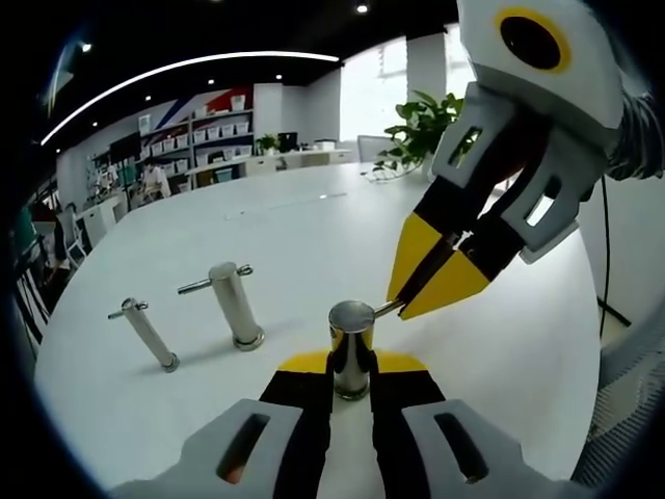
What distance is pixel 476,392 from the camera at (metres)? 0.11
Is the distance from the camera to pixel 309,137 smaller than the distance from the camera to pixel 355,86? Nope
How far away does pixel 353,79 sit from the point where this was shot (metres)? 3.13
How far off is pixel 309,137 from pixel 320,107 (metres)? 0.86
